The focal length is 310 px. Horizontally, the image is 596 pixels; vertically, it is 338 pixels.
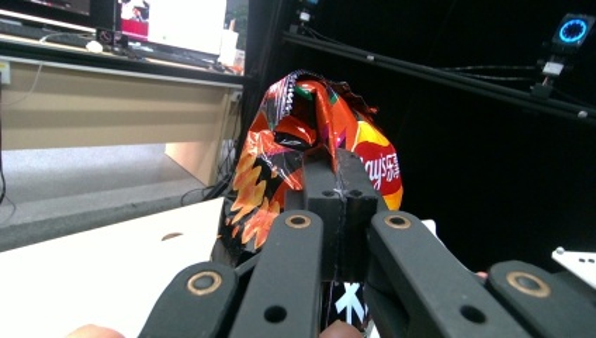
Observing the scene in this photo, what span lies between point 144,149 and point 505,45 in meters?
2.324

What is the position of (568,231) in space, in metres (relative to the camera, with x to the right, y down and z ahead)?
(0.879, 0.202, 0.982)

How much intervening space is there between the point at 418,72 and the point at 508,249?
0.716 metres

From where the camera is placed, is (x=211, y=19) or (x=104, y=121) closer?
(x=104, y=121)

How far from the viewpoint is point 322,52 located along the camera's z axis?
1407 mm

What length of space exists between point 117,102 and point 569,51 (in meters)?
1.735

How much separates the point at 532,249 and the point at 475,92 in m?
0.580

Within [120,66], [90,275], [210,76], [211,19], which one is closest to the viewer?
[90,275]

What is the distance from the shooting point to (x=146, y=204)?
5.670 ft

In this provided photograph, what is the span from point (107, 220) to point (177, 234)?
128.8 cm

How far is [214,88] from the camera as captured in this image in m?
1.824

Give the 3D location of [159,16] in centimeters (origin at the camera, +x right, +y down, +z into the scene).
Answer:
(-80.1, -88.6, 175.5)

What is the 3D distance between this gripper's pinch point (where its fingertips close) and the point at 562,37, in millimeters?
1139

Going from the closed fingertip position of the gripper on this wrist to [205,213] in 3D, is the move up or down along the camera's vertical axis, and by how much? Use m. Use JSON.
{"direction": "down", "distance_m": 0.082}

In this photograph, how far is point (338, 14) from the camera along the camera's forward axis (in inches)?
52.25

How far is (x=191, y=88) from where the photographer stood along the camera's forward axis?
5.597 feet

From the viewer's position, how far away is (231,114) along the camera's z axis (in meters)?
1.923

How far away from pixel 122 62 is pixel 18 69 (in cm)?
42.7

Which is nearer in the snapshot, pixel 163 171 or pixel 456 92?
pixel 456 92

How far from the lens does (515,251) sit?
1077 millimetres

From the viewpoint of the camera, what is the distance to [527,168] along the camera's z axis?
1.018 meters

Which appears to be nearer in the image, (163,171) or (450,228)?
(450,228)

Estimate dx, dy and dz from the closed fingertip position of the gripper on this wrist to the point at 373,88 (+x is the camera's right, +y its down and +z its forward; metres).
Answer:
(0.310, -0.346, 1.181)

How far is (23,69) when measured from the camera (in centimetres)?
112.7

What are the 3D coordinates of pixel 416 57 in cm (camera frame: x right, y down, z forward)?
(45.6, -43.0, 116.5)

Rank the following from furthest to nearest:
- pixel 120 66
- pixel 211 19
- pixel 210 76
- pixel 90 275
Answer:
pixel 211 19
pixel 210 76
pixel 120 66
pixel 90 275

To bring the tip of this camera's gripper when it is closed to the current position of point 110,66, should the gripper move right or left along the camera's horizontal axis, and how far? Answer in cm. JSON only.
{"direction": "left", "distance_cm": 64.1}
